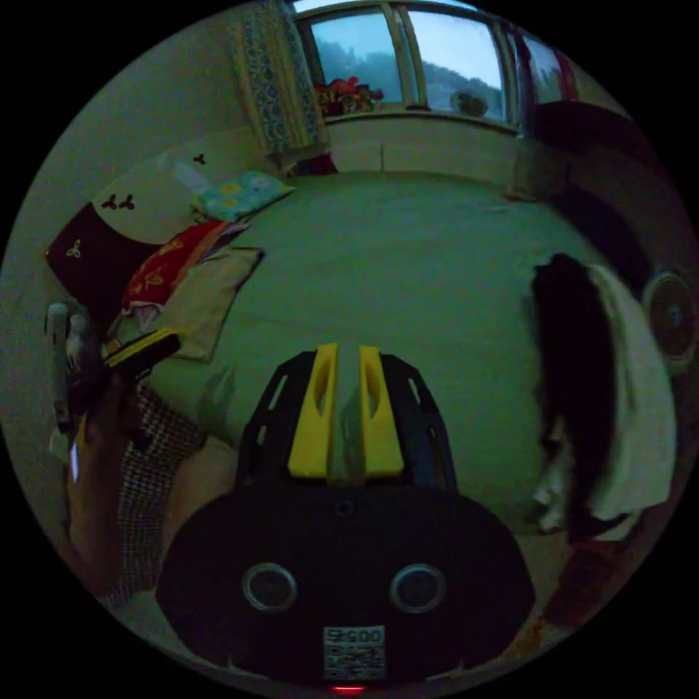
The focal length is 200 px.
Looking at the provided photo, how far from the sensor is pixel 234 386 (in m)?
0.402

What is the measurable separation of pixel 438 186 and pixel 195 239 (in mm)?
1518

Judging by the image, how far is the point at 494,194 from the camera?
91.2cm

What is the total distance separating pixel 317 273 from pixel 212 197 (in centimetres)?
118.6

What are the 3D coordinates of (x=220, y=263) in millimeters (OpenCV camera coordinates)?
(-497, -347, 631)

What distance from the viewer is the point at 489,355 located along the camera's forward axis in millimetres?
352

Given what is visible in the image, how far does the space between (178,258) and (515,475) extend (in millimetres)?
1427

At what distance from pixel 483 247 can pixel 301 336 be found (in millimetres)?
652

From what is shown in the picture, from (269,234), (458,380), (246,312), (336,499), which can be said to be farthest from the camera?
(269,234)

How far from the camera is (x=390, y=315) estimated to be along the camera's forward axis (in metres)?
0.444

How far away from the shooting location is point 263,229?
89.5 centimetres

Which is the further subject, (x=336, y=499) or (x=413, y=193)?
(x=413, y=193)

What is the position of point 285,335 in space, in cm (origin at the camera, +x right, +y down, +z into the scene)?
(-15.3, -4.7, 45.4)

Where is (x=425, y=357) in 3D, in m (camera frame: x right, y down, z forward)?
(0.140, 0.004, 0.376)

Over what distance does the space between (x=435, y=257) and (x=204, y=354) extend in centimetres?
70.5

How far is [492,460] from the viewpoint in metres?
0.259

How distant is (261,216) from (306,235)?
644 millimetres

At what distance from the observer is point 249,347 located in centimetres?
45.4

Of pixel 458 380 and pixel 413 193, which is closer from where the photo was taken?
pixel 458 380

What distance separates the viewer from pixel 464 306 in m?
0.425

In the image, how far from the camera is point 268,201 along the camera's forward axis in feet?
3.759

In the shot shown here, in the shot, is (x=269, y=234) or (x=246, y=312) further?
(x=269, y=234)

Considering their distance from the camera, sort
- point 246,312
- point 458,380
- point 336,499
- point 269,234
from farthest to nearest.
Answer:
point 269,234 > point 246,312 > point 458,380 > point 336,499
